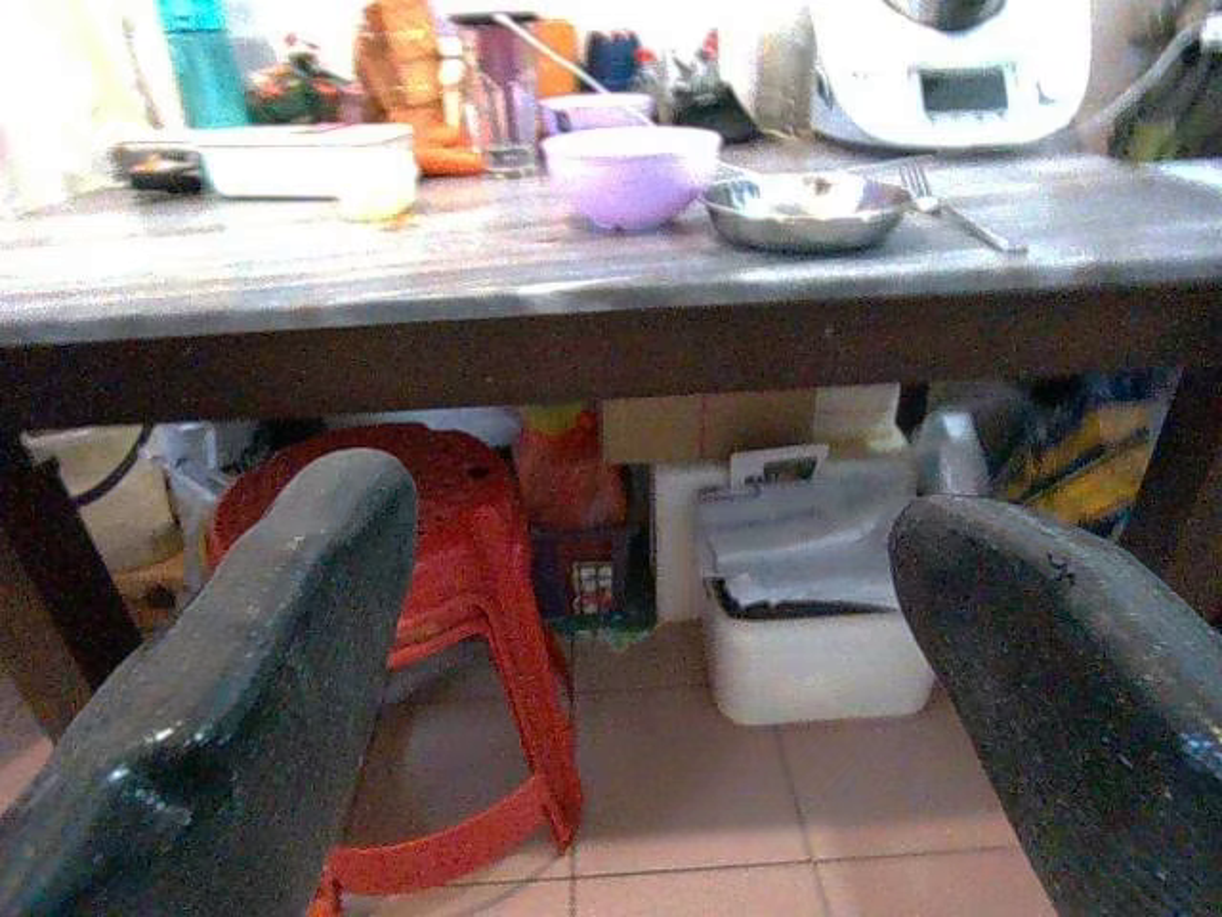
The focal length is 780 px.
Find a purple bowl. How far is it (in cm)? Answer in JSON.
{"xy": [631, 172], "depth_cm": 55.9}
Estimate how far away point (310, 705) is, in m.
0.069
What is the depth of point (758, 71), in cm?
101.7
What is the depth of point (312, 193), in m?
0.774
